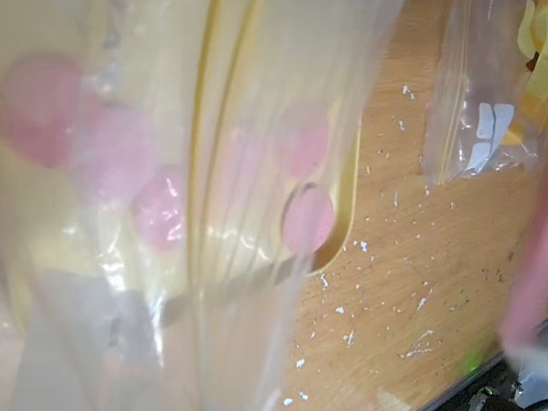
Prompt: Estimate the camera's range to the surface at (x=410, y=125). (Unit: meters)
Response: 0.367 m

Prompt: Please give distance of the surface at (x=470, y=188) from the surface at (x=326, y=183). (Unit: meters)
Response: 0.209 m

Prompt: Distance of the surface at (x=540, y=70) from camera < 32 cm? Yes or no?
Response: No

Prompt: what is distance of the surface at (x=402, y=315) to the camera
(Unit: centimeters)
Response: 43.1 cm

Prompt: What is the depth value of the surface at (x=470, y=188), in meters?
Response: 0.455 m

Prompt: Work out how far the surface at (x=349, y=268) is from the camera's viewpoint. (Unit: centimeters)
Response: 35.7 cm

